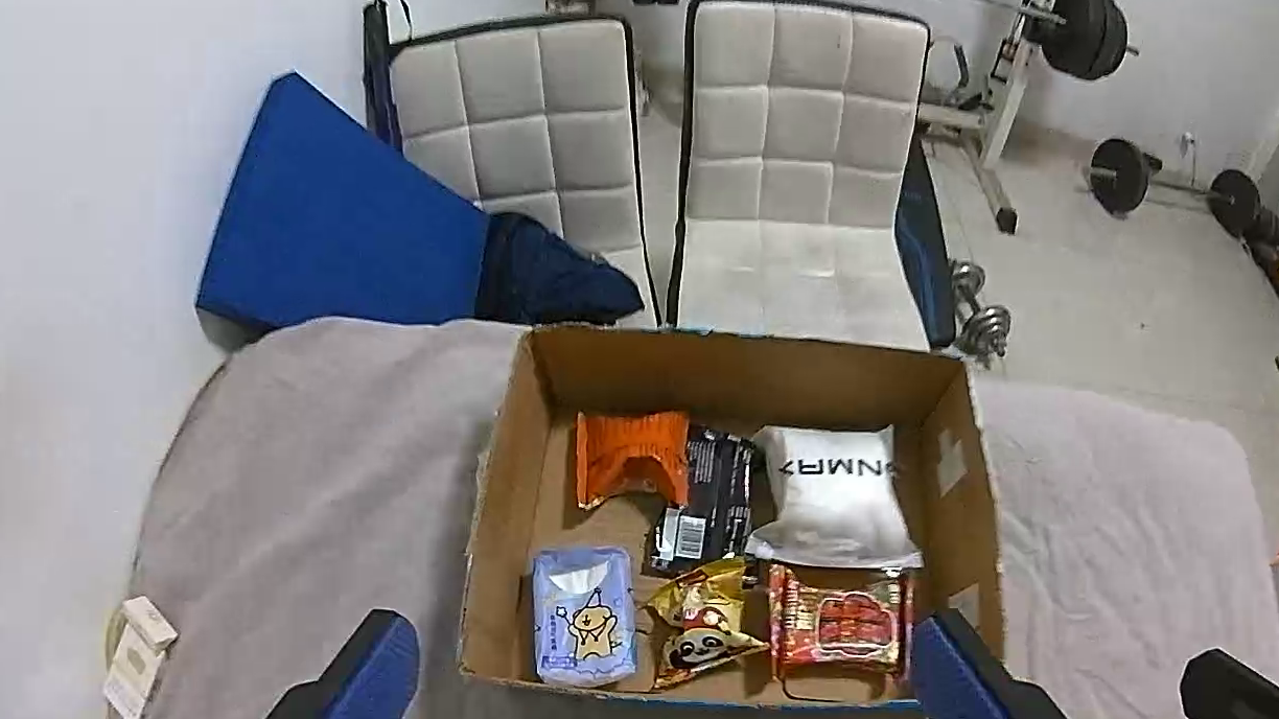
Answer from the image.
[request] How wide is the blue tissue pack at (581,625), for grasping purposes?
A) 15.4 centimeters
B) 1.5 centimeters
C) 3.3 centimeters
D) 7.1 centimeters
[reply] D)
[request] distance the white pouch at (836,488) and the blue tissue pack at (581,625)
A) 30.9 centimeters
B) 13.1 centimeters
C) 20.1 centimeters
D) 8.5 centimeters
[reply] C)
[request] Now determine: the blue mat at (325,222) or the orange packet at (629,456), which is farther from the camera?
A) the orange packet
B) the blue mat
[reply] B)
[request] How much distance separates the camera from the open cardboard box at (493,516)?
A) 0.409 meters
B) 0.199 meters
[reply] A)
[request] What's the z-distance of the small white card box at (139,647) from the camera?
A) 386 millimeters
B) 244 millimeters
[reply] A)
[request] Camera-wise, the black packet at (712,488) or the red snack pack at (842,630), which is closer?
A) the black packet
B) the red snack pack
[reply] B)
